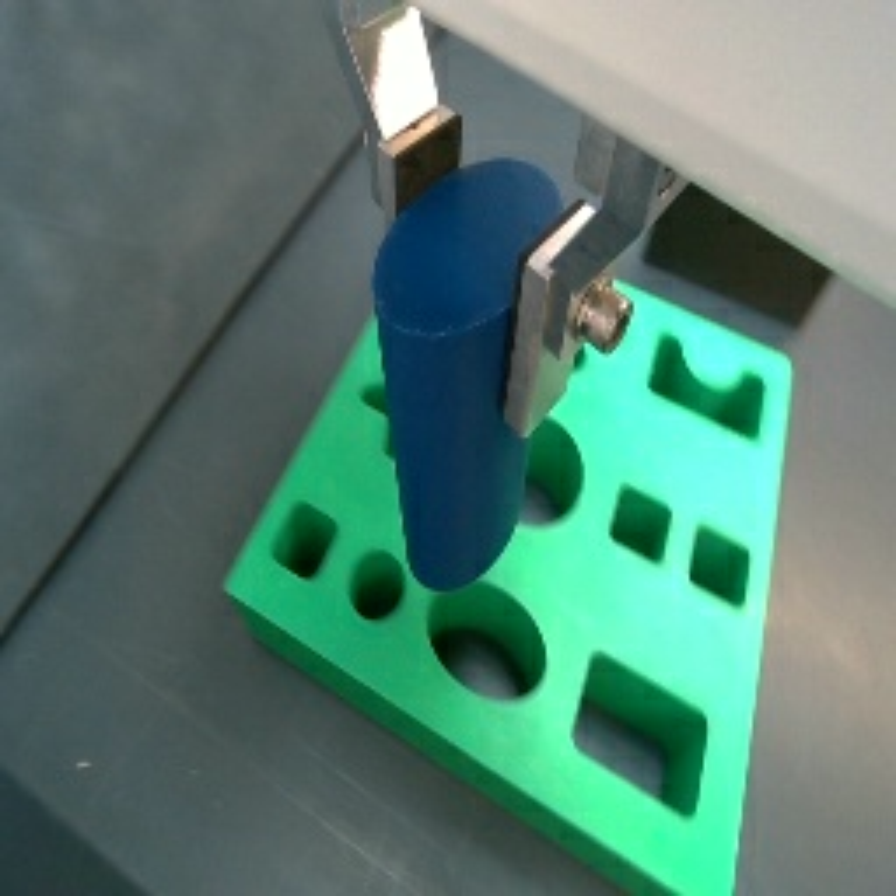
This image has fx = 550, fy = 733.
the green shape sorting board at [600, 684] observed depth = 260mm.
